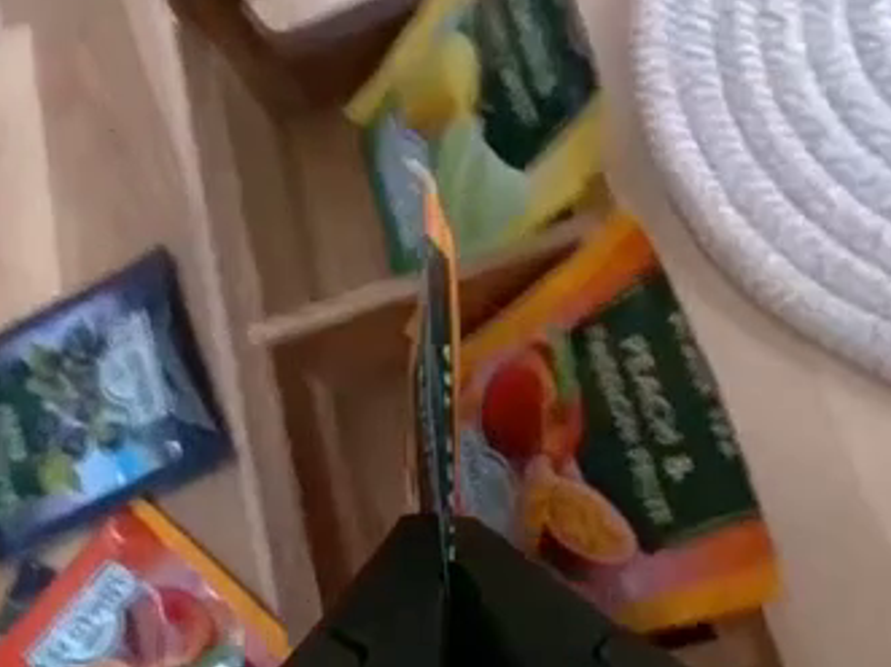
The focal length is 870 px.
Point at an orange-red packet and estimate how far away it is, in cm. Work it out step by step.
Location: (601, 453)
Endpoints: (530, 291), (659, 627)
Apparent size = sqrt((659 - 530)^2 + (627 - 291)^2) = 360 px
Real size: about 6.3 cm
Depth = focal length * real size / apparent size = 870 * 6.3 / 360 = 15.2 cm
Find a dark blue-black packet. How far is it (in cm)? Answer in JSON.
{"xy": [79, 410], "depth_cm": 23.3}
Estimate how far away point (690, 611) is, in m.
0.132
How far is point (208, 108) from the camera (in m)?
0.192
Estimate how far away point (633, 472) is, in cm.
14.2
